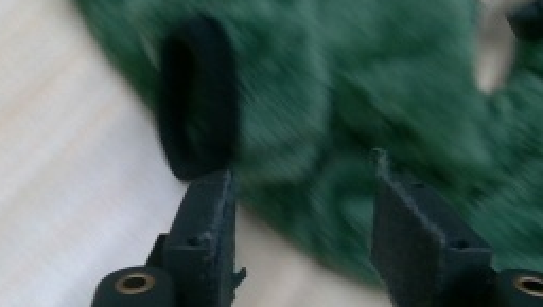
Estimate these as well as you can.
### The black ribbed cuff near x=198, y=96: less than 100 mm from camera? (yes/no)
No

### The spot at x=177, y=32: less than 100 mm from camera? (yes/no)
No

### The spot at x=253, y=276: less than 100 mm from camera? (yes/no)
No

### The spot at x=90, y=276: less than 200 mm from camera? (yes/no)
Yes

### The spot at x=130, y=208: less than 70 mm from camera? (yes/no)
No

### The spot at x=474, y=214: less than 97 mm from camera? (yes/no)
No

